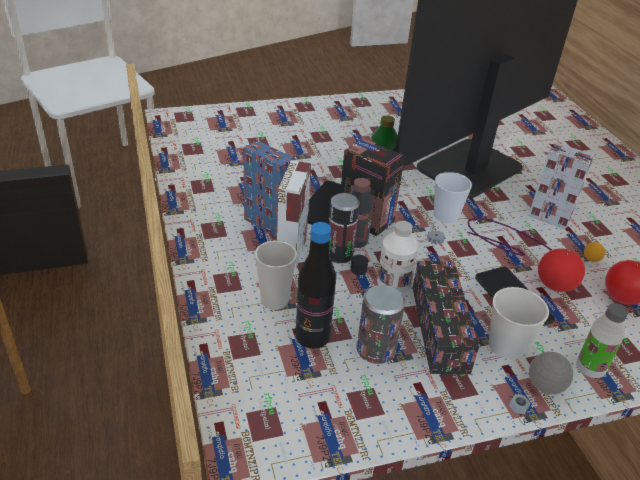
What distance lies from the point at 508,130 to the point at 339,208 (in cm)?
74.1

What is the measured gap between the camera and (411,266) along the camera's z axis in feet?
3.91

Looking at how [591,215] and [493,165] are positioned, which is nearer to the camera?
[591,215]

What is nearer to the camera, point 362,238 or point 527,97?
point 362,238

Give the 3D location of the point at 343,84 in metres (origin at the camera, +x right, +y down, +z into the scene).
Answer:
(0.140, -0.930, 3.974)

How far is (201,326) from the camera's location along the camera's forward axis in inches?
44.53

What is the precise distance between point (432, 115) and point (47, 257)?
1764 millimetres

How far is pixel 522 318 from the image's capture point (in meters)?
1.13

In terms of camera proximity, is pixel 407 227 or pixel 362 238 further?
pixel 362 238

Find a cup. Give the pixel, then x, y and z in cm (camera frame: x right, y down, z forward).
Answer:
(449,200), at (26.4, -8.1, 135.8)

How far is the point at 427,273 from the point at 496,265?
8.12 inches

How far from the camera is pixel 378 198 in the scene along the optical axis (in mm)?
1298

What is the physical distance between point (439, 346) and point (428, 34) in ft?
1.84

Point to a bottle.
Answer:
(602, 342)

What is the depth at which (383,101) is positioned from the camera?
1.82 meters

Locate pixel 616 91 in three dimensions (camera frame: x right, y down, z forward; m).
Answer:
(0.766, -0.384, 1.717)

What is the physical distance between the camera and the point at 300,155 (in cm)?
157.8

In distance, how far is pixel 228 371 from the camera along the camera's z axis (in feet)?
3.47

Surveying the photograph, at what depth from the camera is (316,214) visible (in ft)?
4.54
